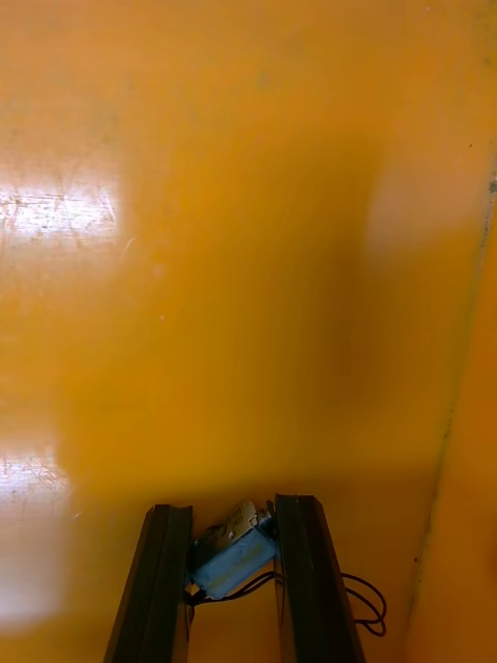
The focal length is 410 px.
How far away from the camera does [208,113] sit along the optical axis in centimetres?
8.3

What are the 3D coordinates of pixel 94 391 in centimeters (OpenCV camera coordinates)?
(-3.3, 1.6, 9.2)

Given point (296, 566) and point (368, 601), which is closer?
point (296, 566)

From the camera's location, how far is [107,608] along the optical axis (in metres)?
0.106

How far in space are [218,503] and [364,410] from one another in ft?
0.146

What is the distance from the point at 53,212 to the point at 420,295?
0.086m

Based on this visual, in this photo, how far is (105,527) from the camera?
0.329 ft

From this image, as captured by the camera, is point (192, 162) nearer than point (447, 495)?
Yes

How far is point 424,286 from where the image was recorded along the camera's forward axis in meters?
0.099

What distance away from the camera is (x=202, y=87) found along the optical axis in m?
0.082

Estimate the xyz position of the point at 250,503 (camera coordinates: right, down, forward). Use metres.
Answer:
(0.003, 0.046, 0.102)

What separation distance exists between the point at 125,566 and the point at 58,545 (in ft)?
0.058

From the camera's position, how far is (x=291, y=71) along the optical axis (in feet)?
0.275

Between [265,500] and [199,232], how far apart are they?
0.070 m

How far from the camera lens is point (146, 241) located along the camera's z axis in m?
0.087

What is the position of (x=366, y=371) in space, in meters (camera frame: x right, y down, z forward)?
(0.032, 0.012, 0.102)

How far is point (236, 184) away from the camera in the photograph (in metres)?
0.087

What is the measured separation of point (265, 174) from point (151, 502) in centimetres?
8.3

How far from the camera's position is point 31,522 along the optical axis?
0.097 meters

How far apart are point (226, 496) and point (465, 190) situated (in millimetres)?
95
